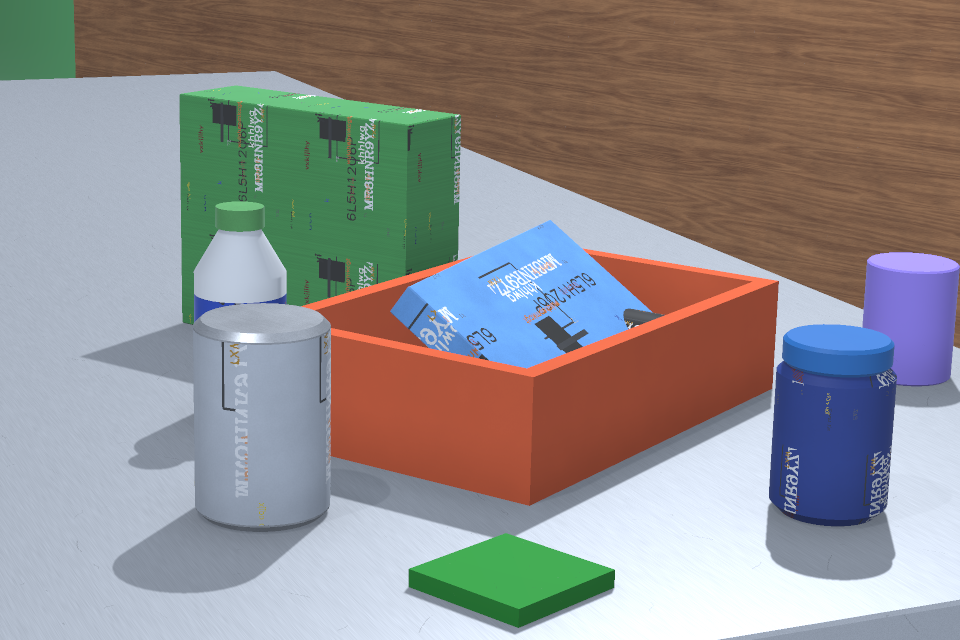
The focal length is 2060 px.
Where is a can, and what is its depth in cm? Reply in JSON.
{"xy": [262, 416], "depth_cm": 108.6}
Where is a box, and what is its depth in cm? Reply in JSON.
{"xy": [321, 185], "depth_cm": 142.8}
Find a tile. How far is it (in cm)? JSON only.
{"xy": [511, 579], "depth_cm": 102.2}
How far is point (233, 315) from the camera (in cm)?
111.5
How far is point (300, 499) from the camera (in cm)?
110.6
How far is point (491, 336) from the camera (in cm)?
124.1
